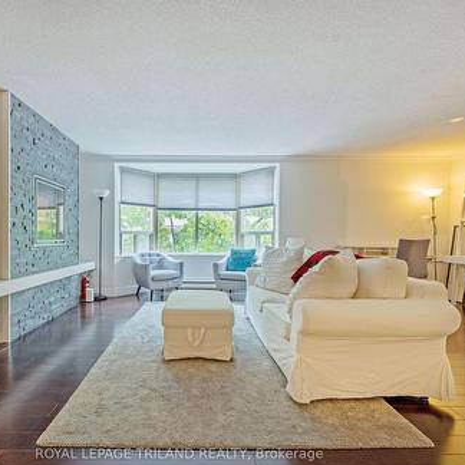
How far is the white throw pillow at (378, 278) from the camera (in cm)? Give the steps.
Endpoints: (357, 277), (407, 277)
Physical span ~ 32.3 cm
Span in pixels = 407 - 357 = 50 px
Focal length ~ 370 px
Distance from the camera = focal length * physical span / span in pixels = 370 * 32.3 / 50 = 239.0 cm
